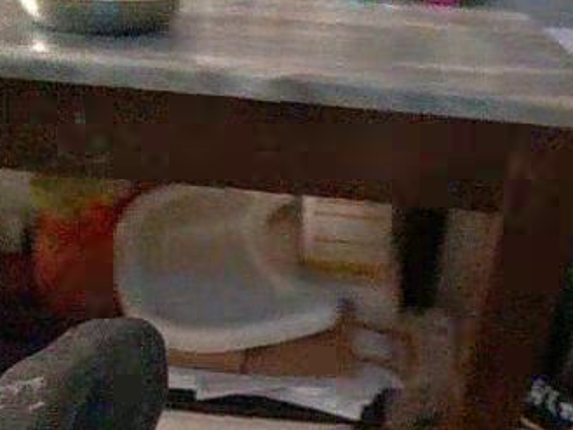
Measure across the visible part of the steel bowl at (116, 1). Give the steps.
Physical span: about 11.2 cm
Edges: (20, 1), (180, 1)
Apparent span = 180 - 20 = 160 px
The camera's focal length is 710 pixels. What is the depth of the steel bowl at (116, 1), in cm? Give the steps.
Distance = focal length * physical span / apparent span = 710 * 11.2 / 160 = 49.7 cm
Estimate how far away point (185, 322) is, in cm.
89.4
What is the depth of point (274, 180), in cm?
51.0
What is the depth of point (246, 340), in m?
0.902
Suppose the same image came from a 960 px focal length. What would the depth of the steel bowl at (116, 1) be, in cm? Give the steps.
Distance = focal length * physical span / apparent span = 960 * 11.2 / 160 = 67.2 cm
